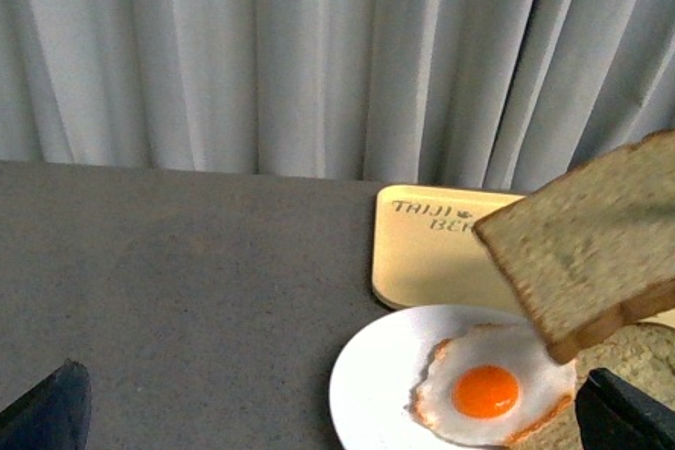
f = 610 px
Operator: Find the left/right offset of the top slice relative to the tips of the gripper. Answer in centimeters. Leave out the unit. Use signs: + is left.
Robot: -18.7
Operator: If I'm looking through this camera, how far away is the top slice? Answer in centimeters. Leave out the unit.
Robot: 34.0
